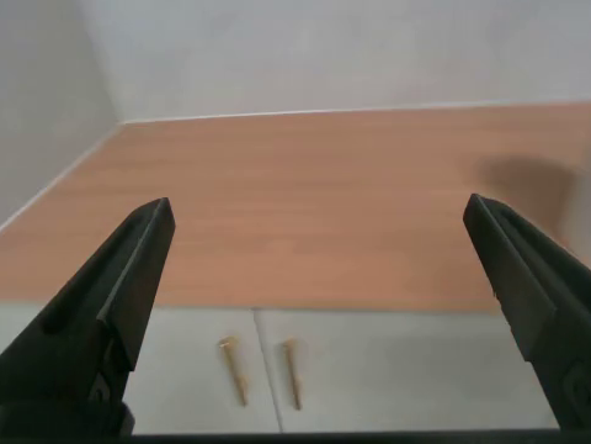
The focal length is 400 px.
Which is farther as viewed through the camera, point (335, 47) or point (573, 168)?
point (335, 47)

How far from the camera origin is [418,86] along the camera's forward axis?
3.010 feet

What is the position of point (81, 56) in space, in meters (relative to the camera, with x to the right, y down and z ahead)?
(-0.473, -0.366, 0.868)

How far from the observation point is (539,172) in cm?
64.9

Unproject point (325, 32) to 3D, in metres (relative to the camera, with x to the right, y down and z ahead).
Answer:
(0.063, -0.407, 0.860)

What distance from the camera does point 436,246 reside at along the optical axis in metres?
0.514

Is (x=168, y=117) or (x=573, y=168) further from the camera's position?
(x=168, y=117)

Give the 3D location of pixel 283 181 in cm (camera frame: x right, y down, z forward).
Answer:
(-2.2, -6.9, 69.5)

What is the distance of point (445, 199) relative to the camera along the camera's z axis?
1.993 feet

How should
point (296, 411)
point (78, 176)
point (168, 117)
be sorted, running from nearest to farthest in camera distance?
point (296, 411), point (78, 176), point (168, 117)

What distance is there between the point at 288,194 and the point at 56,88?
0.541 m

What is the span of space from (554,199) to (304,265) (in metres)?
0.386

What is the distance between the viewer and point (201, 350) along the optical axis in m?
0.544

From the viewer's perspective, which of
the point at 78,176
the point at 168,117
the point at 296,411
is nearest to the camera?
the point at 296,411

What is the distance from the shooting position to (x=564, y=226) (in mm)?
494

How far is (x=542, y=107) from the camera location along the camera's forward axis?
0.891 m

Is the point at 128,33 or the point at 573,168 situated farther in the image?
the point at 128,33

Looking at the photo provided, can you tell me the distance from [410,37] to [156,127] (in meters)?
0.622

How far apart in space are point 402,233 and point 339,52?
520 mm

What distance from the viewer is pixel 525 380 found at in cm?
54.0

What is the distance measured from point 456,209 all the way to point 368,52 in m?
0.473

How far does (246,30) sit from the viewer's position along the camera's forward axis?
86.7 cm

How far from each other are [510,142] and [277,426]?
0.666 metres
